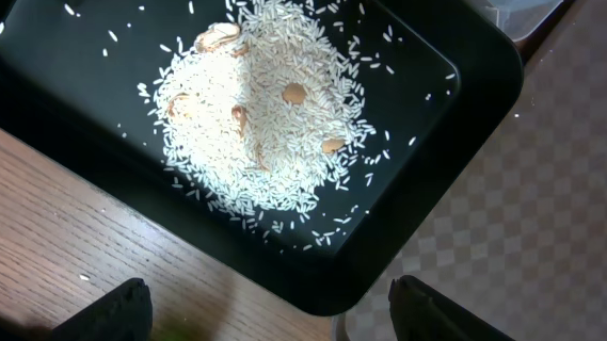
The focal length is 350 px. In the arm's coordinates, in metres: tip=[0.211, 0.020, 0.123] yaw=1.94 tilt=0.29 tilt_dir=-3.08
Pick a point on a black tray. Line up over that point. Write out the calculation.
Black tray: pixel (75, 82)
Where the gripper would land: (248, 189)
Offset right in the image ≈ -0.103 m
Offset up in the image ≈ 0.066 m
Image right, in the arm's axes = (cos(yaw), sin(yaw)) = (cos(1.94), sin(1.94)) = (-0.361, 0.933)
Image up, in the arm's axes = (-sin(yaw), cos(yaw)) = (-0.933, -0.361)
Move = offset right * image right + offset up * image up = -0.103 * (-0.361, 0.933) + 0.066 * (-0.933, -0.361) = (-0.024, -0.120) m
Goal = tip + move = (0.211, 0.020) + (-0.024, -0.120) = (0.187, -0.100) m
Distance to move = sqrt((-0.024)^2 + (-0.120)^2) = 0.122 m
Lined up already (within 0.02 m)? 0.122 >= 0.02, so no
